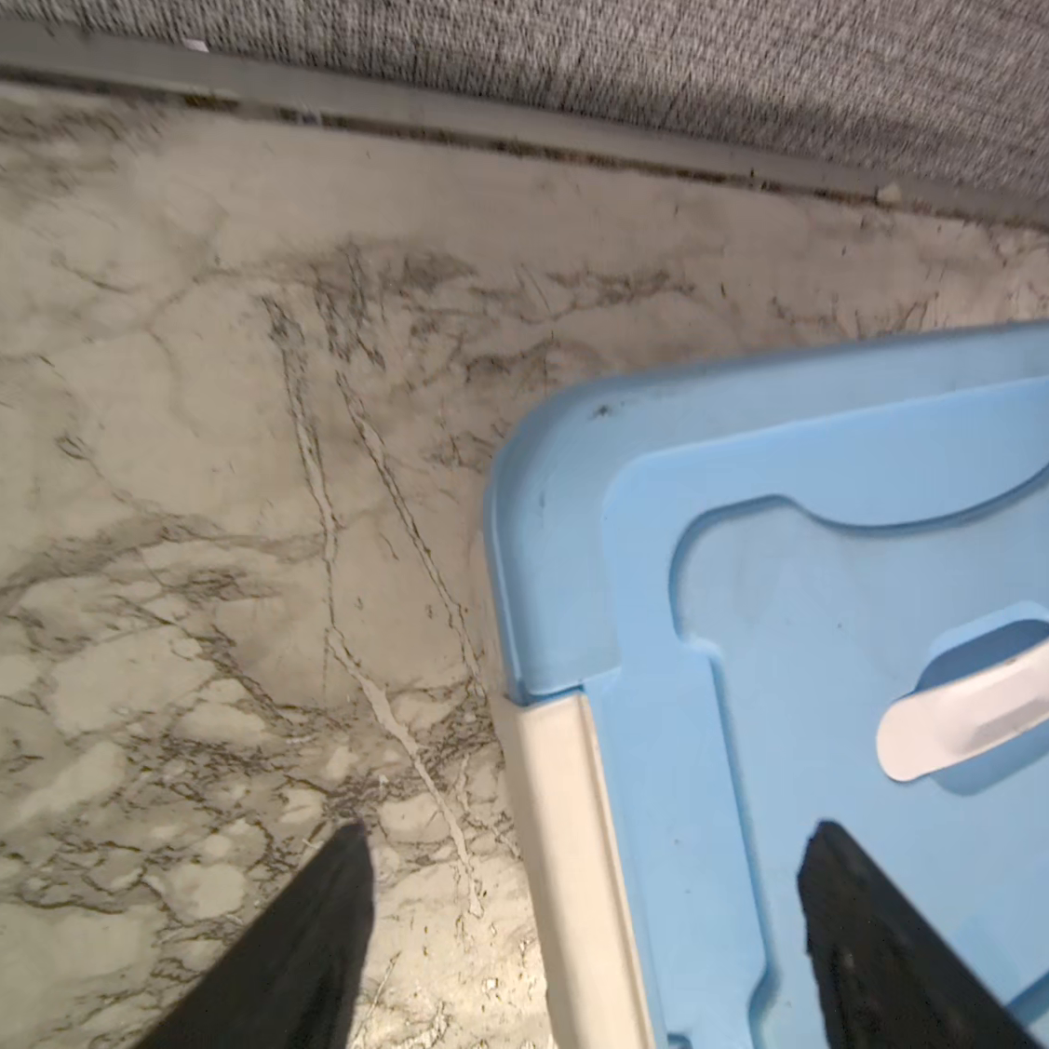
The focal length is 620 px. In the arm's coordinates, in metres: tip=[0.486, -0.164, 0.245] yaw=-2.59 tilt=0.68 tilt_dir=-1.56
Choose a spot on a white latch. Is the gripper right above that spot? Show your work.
White latch: pixel (555, 803)
Where the gripper would land: (391, 663)
Gap right in the image: about 0.020 m
Gap up in the image: about -0.012 m
Image right, in the arm's axes = (cos(yaw), sin(yaw)) = (cos(-2.59), sin(-2.59)) = (-0.852, -0.524)
Image up, in the arm's axes = (-sin(yaw), cos(yaw)) = (0.524, -0.852)
Move = gap right * image right + gap up * image up = 0.020 * (-0.852, -0.524) + (-0.012) * (0.524, -0.852) = (-0.023, 0.000) m
Goal = tip + move = (0.486, -0.164) + (-0.023, 0.000) = (0.463, -0.164) m
Length of the move = sqrt((-0.023)^2 + 0.000^2) = 0.023 m
Lined up (within 0.02 m)? 0.023 >= 0.02, so no
